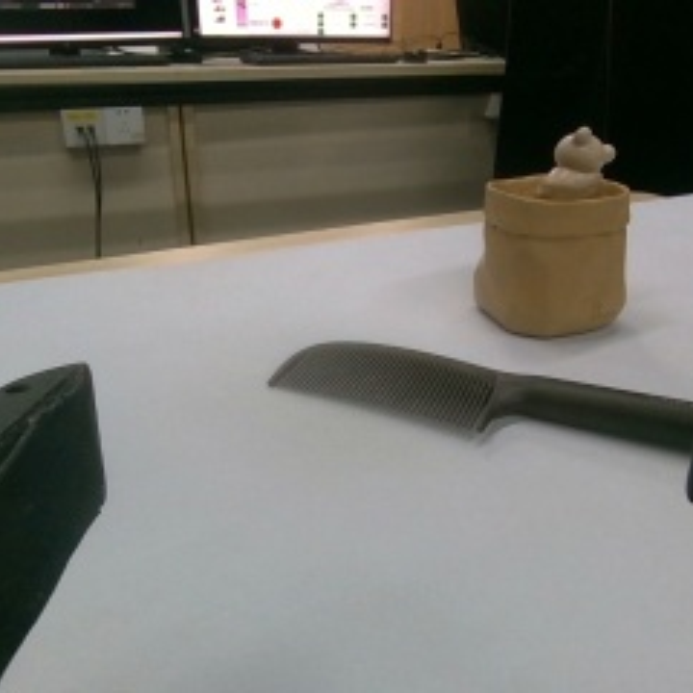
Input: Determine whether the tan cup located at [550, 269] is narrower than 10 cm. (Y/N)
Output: Y
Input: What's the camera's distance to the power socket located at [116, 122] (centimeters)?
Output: 136.4 cm
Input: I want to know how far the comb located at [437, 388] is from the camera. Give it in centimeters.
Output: 29.2 cm
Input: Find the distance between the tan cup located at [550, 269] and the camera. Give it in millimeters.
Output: 330 mm
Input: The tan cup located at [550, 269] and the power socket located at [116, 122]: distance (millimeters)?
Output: 1270 mm
